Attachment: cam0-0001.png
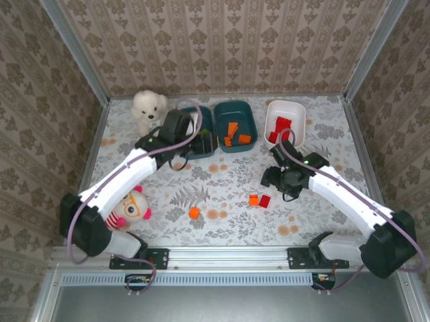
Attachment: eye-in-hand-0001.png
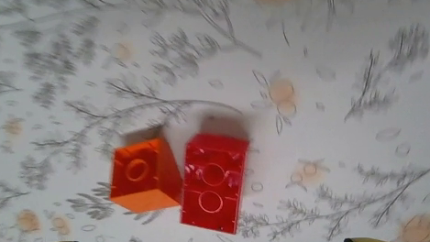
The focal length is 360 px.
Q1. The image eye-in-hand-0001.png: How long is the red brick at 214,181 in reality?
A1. It measures roughly 51 millimetres.

